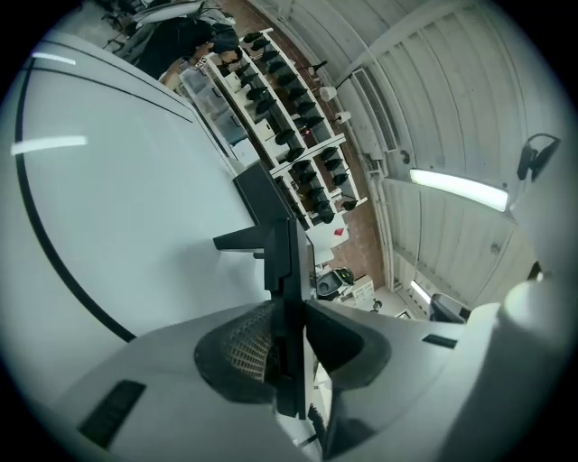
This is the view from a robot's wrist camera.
Where along the depth axis is the point at (x=214, y=195), counting from the camera? A rough figure will do.
0.2 m
closer one? the point at (x=217, y=168) / the point at (x=357, y=163)
the point at (x=217, y=168)
Find the real distance, not the image one, between the point at (x=217, y=168) and the point at (x=322, y=129). A rough figure will do.
2.0 m
Give the depth of the point at (x=245, y=137) relative to the camera. A rough figure will do.
1.5 m
Find the real distance, not the image one, between the point at (x=245, y=137) and the point at (x=384, y=192). A rough figure will do.
3.0 m
Is the point at (x=384, y=192) at less than 6.1 m from the camera? Reply YES or NO.
YES
